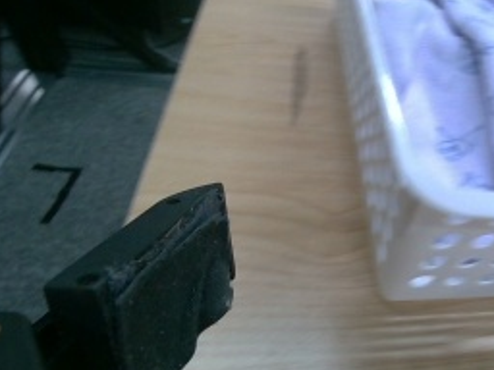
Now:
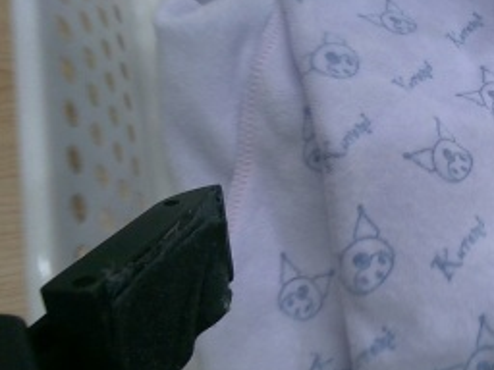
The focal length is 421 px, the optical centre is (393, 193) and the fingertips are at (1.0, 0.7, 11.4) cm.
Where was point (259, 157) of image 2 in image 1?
[426, 74]
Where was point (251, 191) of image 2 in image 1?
[419, 93]
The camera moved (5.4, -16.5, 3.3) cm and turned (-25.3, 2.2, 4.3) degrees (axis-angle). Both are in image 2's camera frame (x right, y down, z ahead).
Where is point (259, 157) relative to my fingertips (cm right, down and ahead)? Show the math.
In image 1: (426, 74)
Lens distortion: small
Without the rotation = (426, 74) rotated by (25.3, -2.2, -4.3) degrees = (397, -176)
Parallax in y = -176 - 157 = -333 px
Pixels from centre = -176 - 193 = -369 px
Depth = (focal length × move down - pixels from centre × move ahead) / parallax = (421 × (-16.5) - (-369) × 3.3) / (-333) = (-6946.5 - (-1217.7)) / (-333) = -5728.8 / (-333) = 17.2 cm
Right of the camera = (x - centre x) × depth / focal length = (259 - 393) × 17.2 / 421 = -5.5 cm
Down from the camera = (y - centre y) × depth / focal length = (157 - 193) × 17.2 / 421 = -1.5 cm
From the fingertips = (right, down, depth) - fingertips = (-5.5, -1.5, 17.2) - (1.0, 0.7, 11.4) = (-6.5, -2.2, 5.8) cm
Between the fingers? no
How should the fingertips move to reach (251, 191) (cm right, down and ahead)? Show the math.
In image 1: (419, 93)
Lens distortion: small
Without the rotation = (419, 93) rotated by (25.3, -2.2, -4.3) degrees = (389, -145)
Parallax in y = -145 - 191 = -336 px
Pixels from centre = -145 - 193 = -338 px
Depth = (focal length × move down - pixels from centre × move ahead) / parallax = (421 × (-16.5) - (-338) × 3.3) / (-336) = (-6946.5 - (-1115.4)) / (-336) = -5831.1 / (-336) = 17.4 cm
Right of the camera = (x - centre x) × depth / focal length = (251 - 393) × 17.4 / 421 = -5.9 cm
Down from the camera = (y - centre y) × depth / focal length = (191 - 193) × 17.4 / 421 = -0.1 cm
From the fingertips = (right, down, depth) - fingertips = (-5.9, -0.1, 17.4) - (1.0, 0.7, 11.4) = (-6.9, -0.8, 6.0) cm
Between the fingers? no
